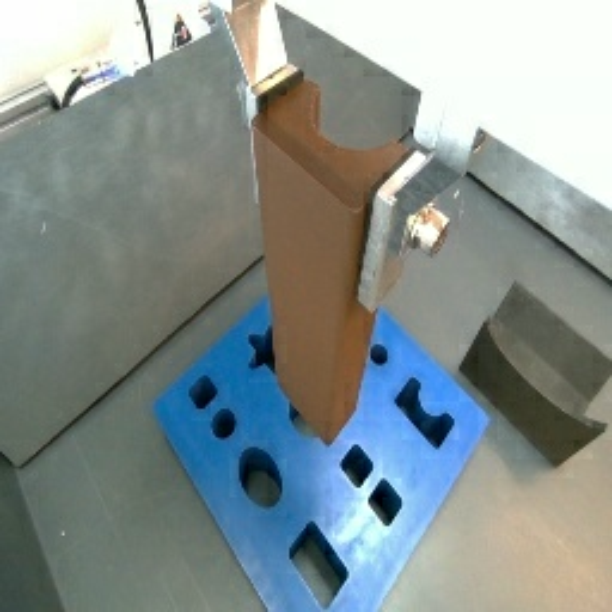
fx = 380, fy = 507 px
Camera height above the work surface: 379 millimeters
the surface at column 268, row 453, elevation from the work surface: 50 millimeters
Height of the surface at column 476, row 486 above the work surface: 0 millimeters
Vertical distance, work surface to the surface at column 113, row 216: 103 millimeters
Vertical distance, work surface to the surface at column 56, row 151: 163 millimeters
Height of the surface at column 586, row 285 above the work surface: 0 millimeters
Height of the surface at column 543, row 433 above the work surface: 21 millimeters
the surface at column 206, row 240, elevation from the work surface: 44 millimeters
